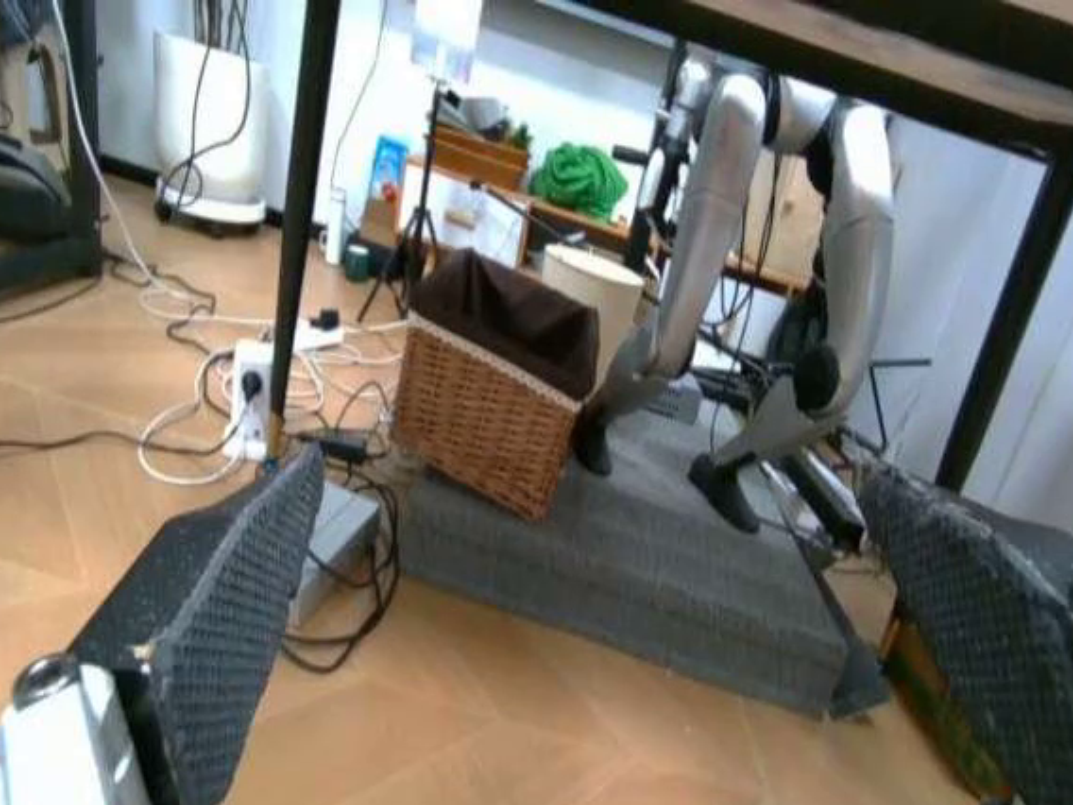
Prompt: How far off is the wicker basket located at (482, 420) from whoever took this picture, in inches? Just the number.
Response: 40.5

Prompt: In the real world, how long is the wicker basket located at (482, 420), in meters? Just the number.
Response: 0.293

